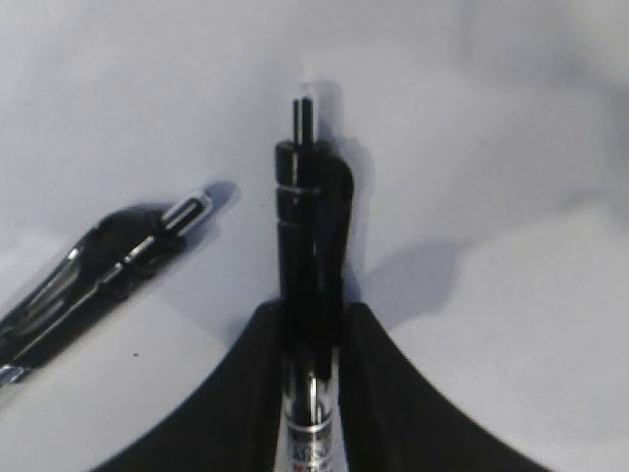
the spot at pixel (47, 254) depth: 110 millimetres.
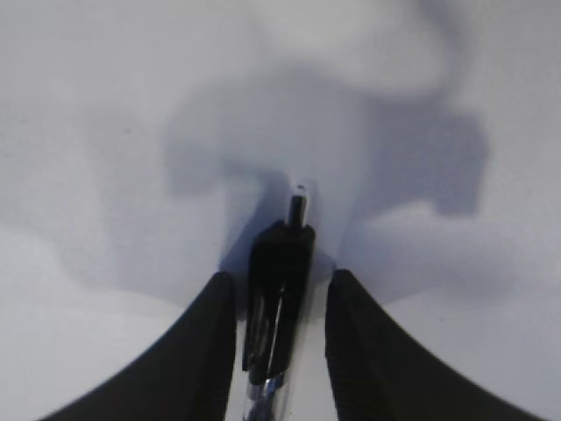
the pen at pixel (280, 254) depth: 108 millimetres.
